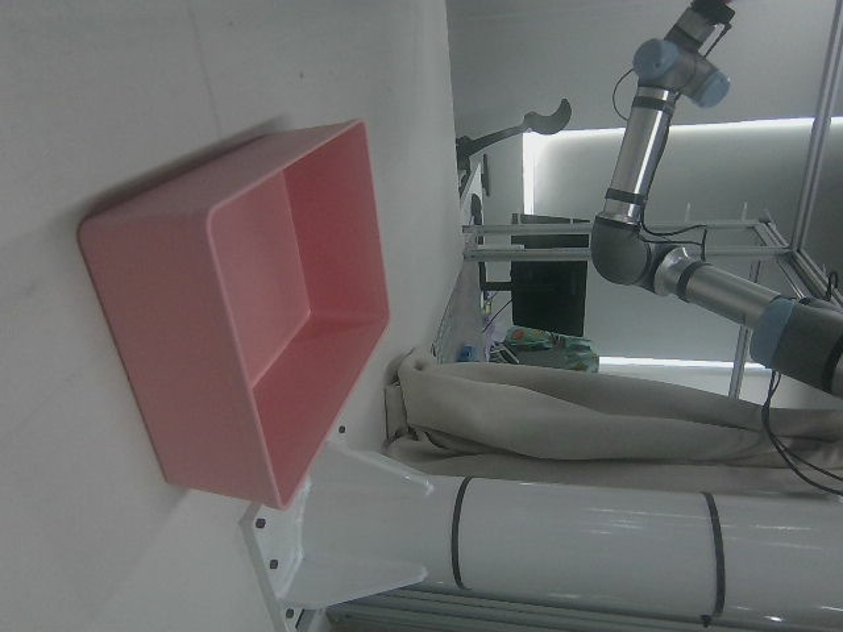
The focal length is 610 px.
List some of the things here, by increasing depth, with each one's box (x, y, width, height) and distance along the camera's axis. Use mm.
- pink plastic box: [79, 121, 310, 386], 594 mm
- beige curtain: [386, 352, 457, 140], 1013 mm
- metal frame: [464, 0, 379, 398], 1494 mm

